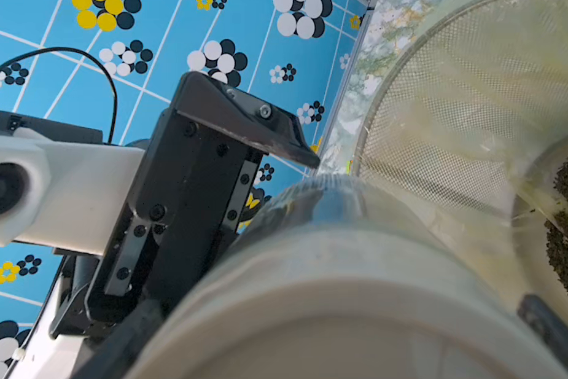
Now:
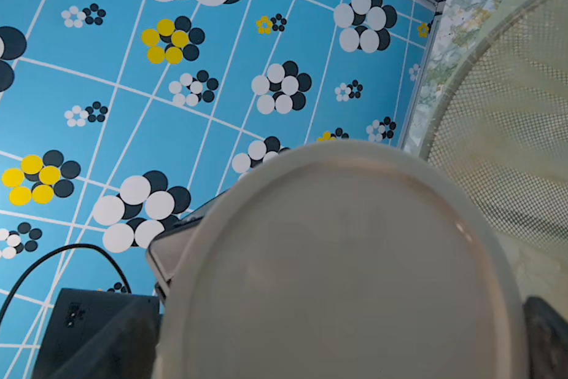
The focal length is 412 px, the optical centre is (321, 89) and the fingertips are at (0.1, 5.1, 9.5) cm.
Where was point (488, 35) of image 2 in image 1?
[425, 33]
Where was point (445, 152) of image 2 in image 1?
[383, 128]
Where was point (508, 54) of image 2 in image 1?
[440, 50]
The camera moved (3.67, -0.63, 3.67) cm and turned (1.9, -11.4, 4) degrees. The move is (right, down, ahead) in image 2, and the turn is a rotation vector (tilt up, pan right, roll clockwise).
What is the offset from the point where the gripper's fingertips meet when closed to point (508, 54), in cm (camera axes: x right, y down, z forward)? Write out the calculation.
Same point in image 1: (440, 50)
Lens distortion: small
Corrected for the turn = (440, 50) rotated by (-1.9, 11.4, -4) degrees = (532, 49)
Parallax in x = 532 - 508 = 24 px
Pixels from centre = 532 - 321 = 211 px
Depth = (focal length * move right - pixels from centre * move ahead) / parallax = (412 * 3.67 - 211 * 3.67) / 24 = (1512.04 - 774.37) / 24 = 737.67 / 24 = 30.7 cm
Right of the camera ~ 13.9 cm
Down from the camera ~ -2.4 cm
Offset = (right, down, depth) - fingertips = (13.9, -2.4, 30.7) - (0.1, 5.1, 9.5) = (13.8, -7.5, 21.2) cm
Would the fingertips close on that exact spot? no
